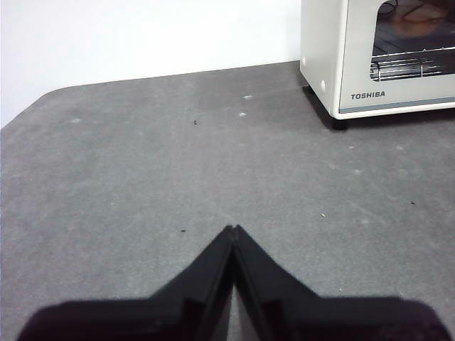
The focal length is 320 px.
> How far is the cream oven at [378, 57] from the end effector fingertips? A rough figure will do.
roughly 33 centimetres
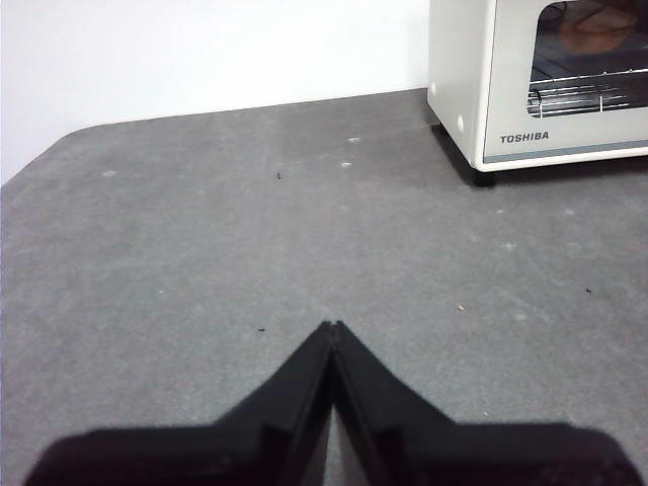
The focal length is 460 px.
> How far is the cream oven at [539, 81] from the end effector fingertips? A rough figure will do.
roughly 33 centimetres
